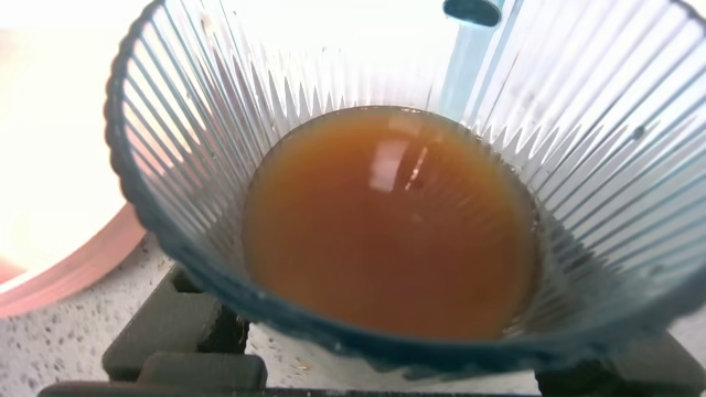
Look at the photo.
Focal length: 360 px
**Question:** What distance separates pixel column 79, row 271 from the camera (centimetres)?
**Answer:** Roughly 14 cm.

**Question:** What distance separates pixel column 128, row 373 from the camera (centimetres)?
**Answer:** Roughly 6 cm.

**Question:** What distance separates pixel column 77, row 34 from the camera (centimetres)?
**Answer:** Roughly 23 cm.

**Question:** What distance separates pixel column 55, row 349 from the camera (centimetres)?
**Answer:** Roughly 17 cm.

**Question:** What distance separates pixel column 55, row 86 from the camera (centimetres)?
**Answer:** Roughly 23 cm.

